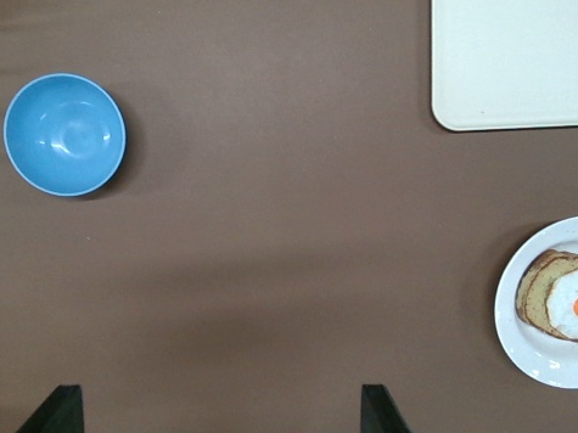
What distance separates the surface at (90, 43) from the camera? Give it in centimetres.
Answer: 54 centimetres
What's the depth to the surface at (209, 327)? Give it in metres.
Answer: 0.60 metres
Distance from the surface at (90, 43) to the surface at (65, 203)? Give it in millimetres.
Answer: 196 millimetres
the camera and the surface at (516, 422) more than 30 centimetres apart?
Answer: yes
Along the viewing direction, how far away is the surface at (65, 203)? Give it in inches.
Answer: 22 inches
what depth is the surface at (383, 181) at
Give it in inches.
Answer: 23 inches
